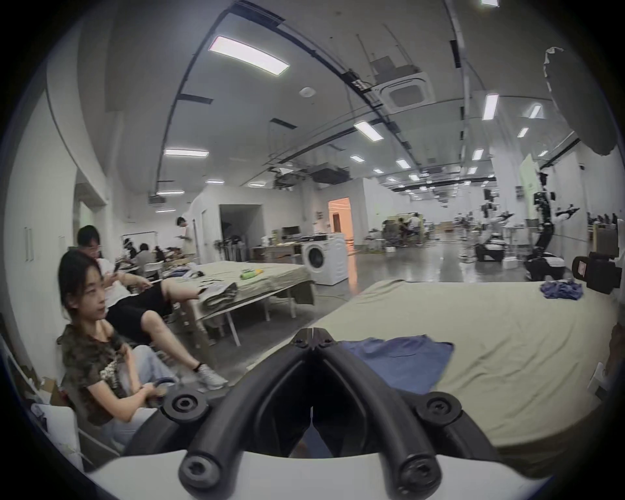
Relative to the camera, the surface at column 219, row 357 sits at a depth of 1.2 m.
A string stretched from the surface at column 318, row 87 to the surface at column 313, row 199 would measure 4.7 m.
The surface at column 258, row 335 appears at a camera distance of 1.6 m.
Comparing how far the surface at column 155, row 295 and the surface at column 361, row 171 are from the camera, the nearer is the surface at column 155, row 295.
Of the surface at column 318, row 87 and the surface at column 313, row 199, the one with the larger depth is the surface at column 313, row 199.
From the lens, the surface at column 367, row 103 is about 3.1 m away.
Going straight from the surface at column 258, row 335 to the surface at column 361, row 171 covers 8.2 m.
